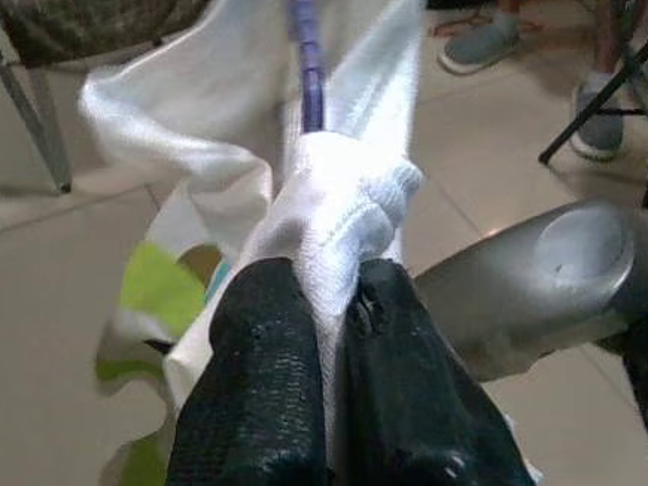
more distant of point 383,380 / point 316,197: point 316,197
sensor-to-point 186,439 distance (mm): 61
point 51,143 compared to point 343,392, nearer: point 343,392
